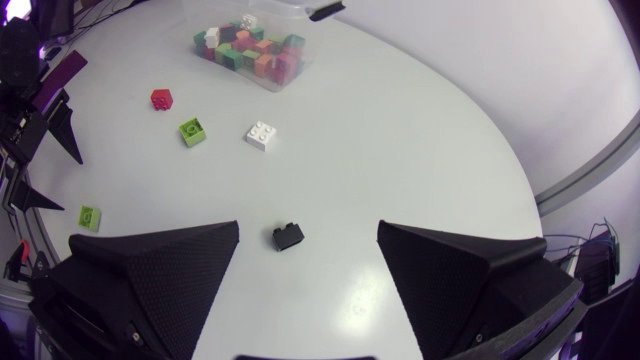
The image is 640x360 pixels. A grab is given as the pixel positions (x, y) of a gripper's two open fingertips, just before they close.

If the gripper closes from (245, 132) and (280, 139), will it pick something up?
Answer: Yes

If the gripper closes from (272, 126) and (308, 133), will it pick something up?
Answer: No

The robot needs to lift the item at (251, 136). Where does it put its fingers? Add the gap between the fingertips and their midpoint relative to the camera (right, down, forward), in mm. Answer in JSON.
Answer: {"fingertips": [[246, 131], [277, 146]], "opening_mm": 54, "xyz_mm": [-72, -44, 329]}

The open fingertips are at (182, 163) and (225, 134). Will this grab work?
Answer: No

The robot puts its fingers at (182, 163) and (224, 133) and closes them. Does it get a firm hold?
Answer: No

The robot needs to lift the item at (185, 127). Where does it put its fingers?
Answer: [[178, 144], [208, 127]]

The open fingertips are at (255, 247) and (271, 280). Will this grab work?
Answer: No

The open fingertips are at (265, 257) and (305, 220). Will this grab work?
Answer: Yes

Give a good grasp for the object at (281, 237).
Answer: [[277, 221], [294, 254]]

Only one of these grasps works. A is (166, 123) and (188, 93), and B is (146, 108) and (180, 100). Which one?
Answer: B

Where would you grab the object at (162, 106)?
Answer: [[151, 118], [175, 89]]

